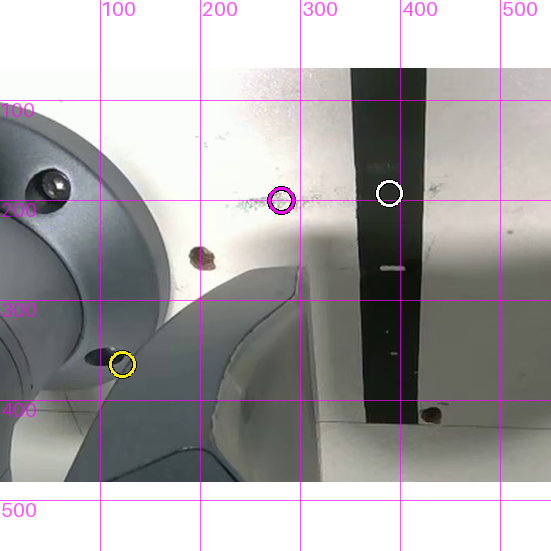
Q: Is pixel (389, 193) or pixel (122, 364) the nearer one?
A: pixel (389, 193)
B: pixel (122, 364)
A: A
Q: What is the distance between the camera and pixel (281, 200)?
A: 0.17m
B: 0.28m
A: A
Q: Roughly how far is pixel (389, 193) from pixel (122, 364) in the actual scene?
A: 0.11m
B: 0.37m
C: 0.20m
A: A
